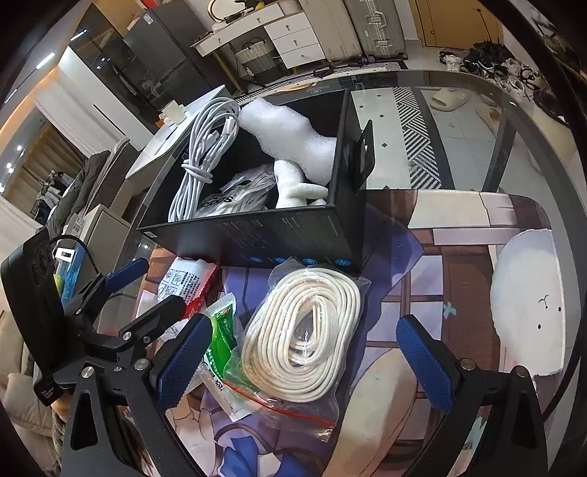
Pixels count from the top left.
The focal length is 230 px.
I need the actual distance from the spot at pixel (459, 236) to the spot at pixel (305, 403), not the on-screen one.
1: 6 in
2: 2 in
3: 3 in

1

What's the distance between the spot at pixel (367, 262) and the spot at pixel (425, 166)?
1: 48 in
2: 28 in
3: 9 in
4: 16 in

2

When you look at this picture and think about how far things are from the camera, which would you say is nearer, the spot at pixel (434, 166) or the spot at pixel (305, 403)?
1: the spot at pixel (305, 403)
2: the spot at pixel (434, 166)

1

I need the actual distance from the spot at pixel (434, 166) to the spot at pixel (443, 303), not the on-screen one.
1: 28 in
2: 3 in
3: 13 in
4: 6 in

1

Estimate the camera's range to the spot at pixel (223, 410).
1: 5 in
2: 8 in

1

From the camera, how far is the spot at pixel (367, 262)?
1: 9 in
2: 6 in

2

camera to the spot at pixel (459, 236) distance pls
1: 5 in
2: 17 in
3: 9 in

1

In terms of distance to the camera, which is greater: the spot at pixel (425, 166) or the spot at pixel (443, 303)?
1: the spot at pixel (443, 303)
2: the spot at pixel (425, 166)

2

